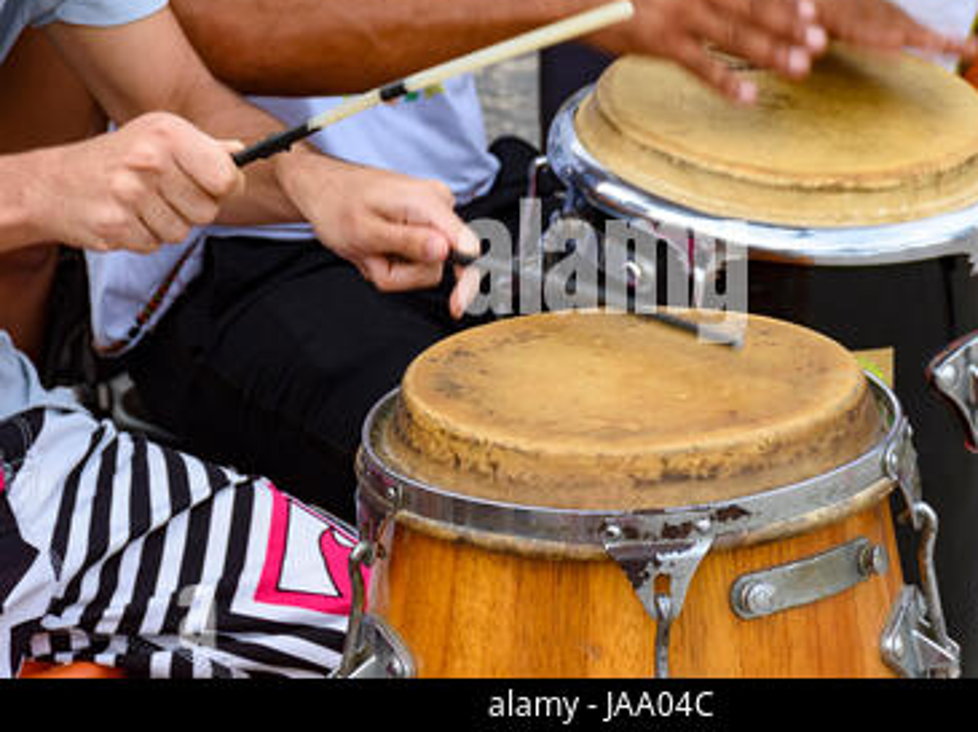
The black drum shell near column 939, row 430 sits 1.66 metres from the camera.
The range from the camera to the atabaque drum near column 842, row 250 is 1.57 metres.
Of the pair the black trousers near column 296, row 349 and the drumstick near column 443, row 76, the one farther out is the black trousers.
